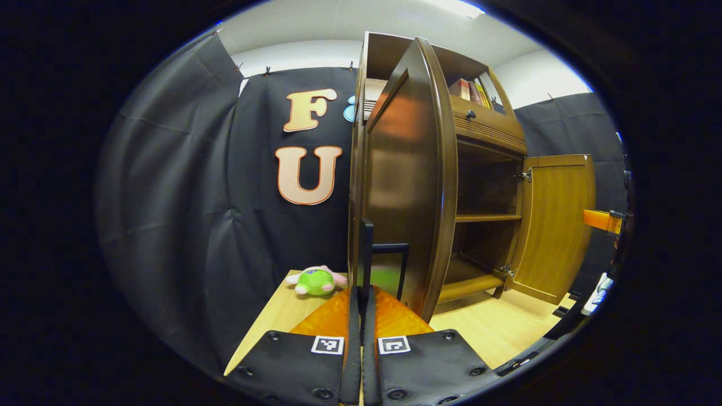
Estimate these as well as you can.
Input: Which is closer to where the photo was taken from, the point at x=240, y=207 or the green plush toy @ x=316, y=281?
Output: the green plush toy @ x=316, y=281
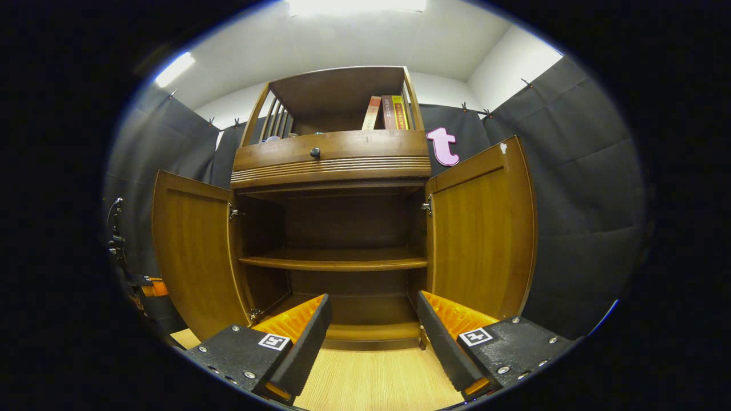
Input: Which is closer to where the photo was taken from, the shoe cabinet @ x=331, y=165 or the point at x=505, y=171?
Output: the point at x=505, y=171
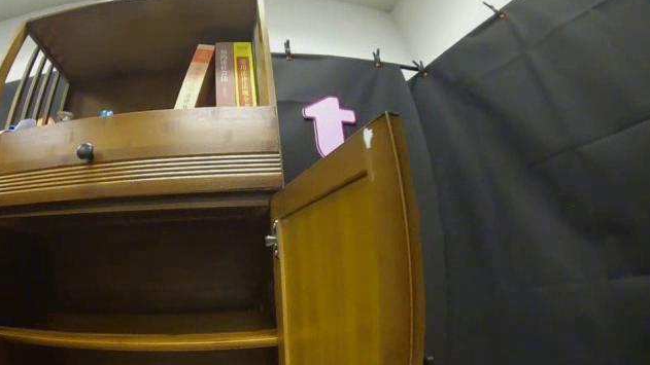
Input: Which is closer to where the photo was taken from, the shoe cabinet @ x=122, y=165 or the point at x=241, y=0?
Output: the shoe cabinet @ x=122, y=165
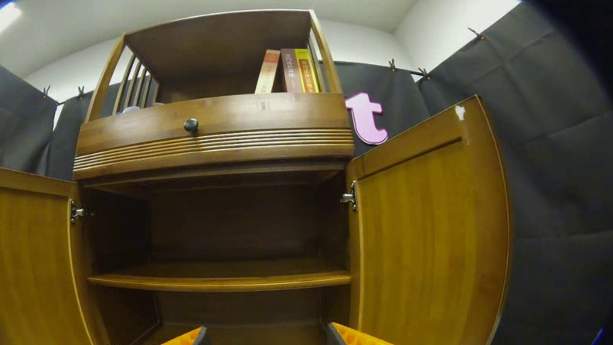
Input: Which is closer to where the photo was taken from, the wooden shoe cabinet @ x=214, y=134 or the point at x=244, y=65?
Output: the wooden shoe cabinet @ x=214, y=134
